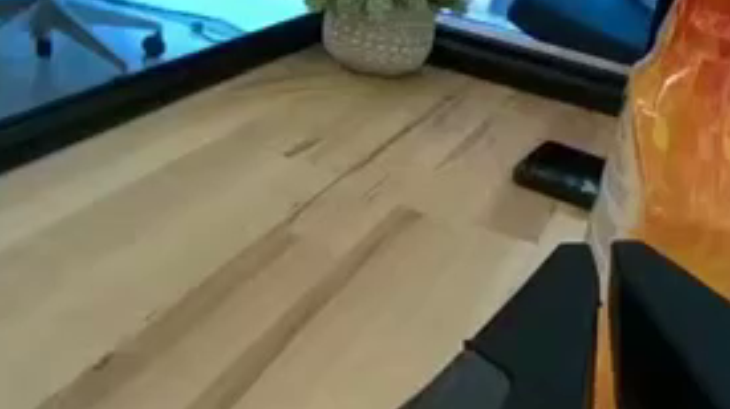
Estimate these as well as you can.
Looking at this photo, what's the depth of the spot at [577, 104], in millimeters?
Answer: Close to 768 mm.
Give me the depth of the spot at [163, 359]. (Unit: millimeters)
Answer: Its depth is about 396 mm.
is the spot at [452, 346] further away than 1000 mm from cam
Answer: no
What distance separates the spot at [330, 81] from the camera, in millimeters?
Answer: The depth is 740 mm.
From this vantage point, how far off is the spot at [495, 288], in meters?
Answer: It's 0.471 m away.
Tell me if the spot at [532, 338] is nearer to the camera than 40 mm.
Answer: no
